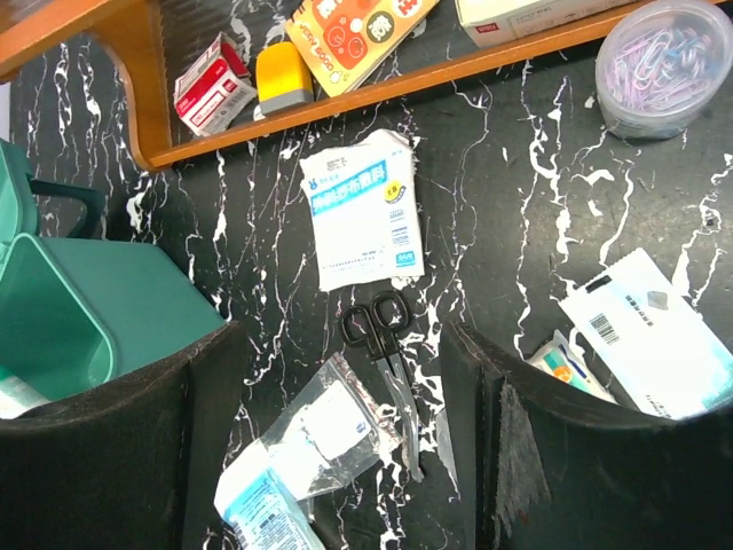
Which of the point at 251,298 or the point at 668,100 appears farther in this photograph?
the point at 251,298

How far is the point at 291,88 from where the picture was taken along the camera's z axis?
14.08 inches

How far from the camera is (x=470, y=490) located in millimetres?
110

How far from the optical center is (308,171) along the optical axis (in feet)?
1.191

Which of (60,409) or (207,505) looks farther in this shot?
(207,505)

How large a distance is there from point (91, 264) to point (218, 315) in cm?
11.4

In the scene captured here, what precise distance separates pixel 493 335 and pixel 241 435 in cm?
25.9

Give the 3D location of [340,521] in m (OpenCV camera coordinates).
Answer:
(-0.023, 0.206, 0.381)

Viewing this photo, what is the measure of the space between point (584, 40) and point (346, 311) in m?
0.244

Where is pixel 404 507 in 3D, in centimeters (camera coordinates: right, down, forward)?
(3.0, 18.0, 35.3)

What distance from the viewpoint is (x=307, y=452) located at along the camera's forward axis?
373 mm

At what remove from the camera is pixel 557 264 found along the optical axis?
11.73 inches

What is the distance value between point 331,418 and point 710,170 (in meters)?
0.311

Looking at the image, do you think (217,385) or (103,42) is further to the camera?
(103,42)

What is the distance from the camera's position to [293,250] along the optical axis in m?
0.392

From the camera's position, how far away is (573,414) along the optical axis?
0.070 metres

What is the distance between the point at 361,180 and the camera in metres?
0.341

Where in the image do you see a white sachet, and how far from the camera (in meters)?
(361, 212), 0.343 meters
